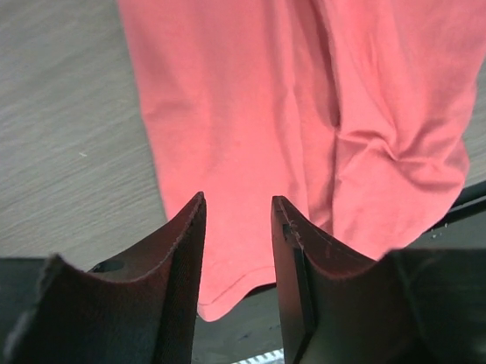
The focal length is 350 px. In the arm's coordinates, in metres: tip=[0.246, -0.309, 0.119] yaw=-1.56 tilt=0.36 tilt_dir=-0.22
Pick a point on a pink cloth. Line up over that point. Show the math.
Pink cloth: pixel (314, 83)
Where the gripper would land: (229, 106)
Gap right in the picture ≈ 0.057 m
Gap up in the picture ≈ 0.017 m
Picture right, in the arm's axes = (cos(yaw), sin(yaw)) = (cos(-1.56), sin(-1.56)) = (0.011, -1.000)
Picture up, in the arm's axes = (-sin(yaw), cos(yaw)) = (1.000, 0.011)
Move = gap right × picture right + gap up × picture up = 0.057 × (0.011, -1.000) + 0.017 × (1.000, 0.011) = (0.018, -0.057) m
Target = tip + move = (0.246, -0.309) + (0.018, -0.057) = (0.264, -0.366) m
Length of the move = √(0.018² + (-0.057)²) = 0.060 m
Lined up before moving (within 0.02 m)? 0.060 ≥ 0.02, so no
